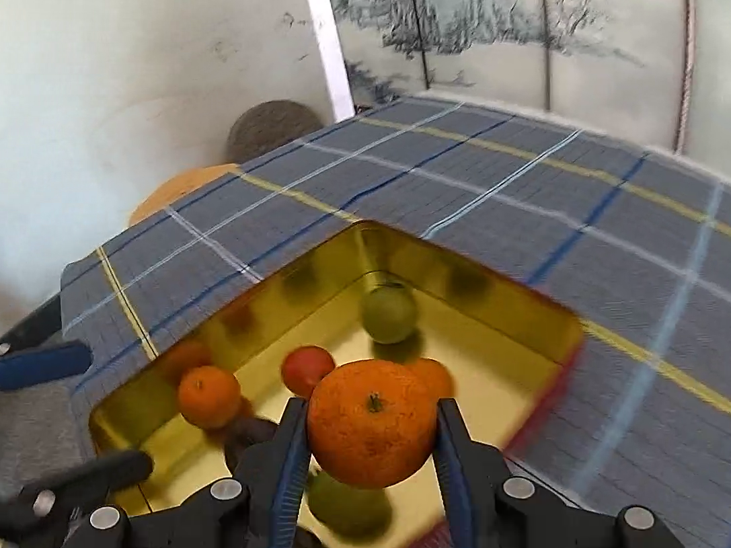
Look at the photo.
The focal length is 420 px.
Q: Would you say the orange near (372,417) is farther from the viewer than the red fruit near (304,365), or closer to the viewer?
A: Closer
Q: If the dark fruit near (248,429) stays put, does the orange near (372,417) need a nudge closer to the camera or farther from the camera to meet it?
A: Farther
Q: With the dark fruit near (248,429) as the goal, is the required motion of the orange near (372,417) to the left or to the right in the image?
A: Left
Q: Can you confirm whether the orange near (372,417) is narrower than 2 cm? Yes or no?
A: No
